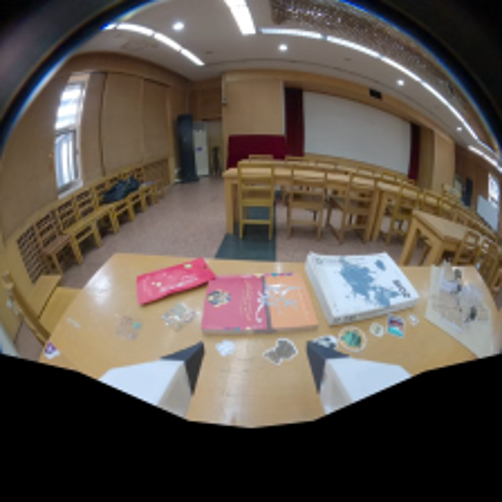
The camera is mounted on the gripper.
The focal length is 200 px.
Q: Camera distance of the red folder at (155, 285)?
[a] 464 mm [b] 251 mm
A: [a]
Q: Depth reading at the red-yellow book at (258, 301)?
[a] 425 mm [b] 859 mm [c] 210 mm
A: [a]
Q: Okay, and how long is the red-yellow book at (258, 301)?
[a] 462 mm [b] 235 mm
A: [b]
